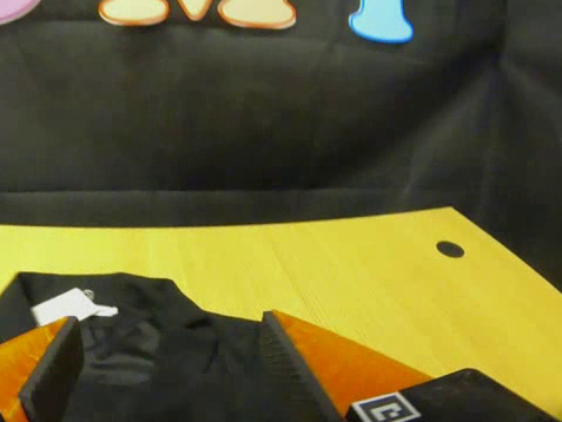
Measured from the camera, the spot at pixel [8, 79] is 18 in away.
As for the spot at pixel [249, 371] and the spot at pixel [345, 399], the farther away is the spot at pixel [249, 371].
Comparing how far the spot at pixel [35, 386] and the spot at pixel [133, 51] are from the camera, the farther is the spot at pixel [133, 51].
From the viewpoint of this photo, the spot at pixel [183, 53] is 22 in away.
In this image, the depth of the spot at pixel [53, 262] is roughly 16 in.
